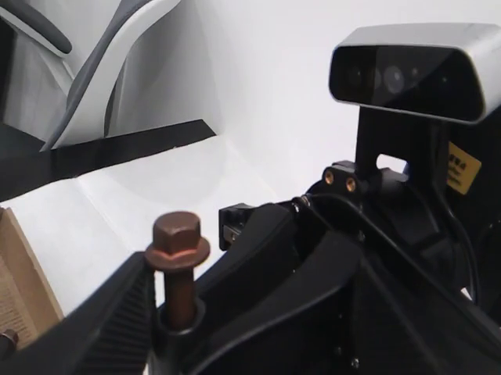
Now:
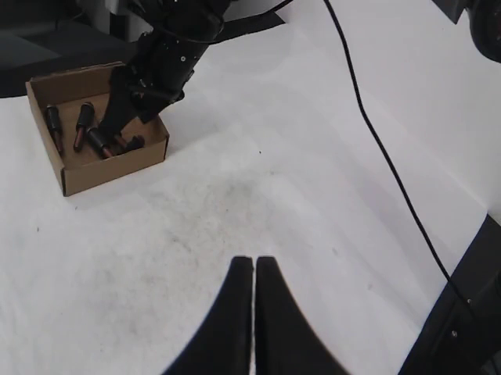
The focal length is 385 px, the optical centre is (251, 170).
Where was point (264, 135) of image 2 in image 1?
hidden
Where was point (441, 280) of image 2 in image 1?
out of view
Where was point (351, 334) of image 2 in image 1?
out of view
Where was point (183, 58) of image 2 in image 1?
moved
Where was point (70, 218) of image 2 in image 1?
out of view
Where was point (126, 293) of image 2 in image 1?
out of view
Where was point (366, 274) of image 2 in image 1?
out of view
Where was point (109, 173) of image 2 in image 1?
out of view
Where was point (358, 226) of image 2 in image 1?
out of view
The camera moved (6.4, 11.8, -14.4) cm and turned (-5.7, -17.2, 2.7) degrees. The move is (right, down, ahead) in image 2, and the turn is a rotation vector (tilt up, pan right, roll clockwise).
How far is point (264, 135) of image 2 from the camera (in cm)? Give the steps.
Same point in image 1: hidden, so can't triangulate
Depth ≈ 62.7 cm
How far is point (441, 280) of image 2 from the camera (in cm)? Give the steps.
Same point in image 1: out of view, so can't triangulate
Depth ≈ 51.6 cm
